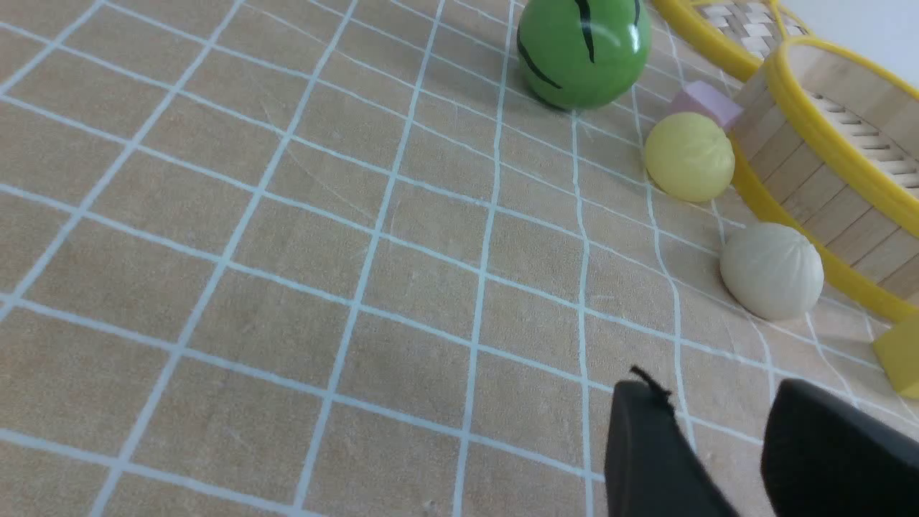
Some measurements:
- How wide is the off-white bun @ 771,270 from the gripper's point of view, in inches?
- About 2.1 inches across.
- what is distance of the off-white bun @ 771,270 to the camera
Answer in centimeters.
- Its depth is about 32.2 centimeters.
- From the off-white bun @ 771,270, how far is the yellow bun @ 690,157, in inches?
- About 3.0 inches apart.
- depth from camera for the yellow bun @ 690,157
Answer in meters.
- Looks like 0.360 meters.
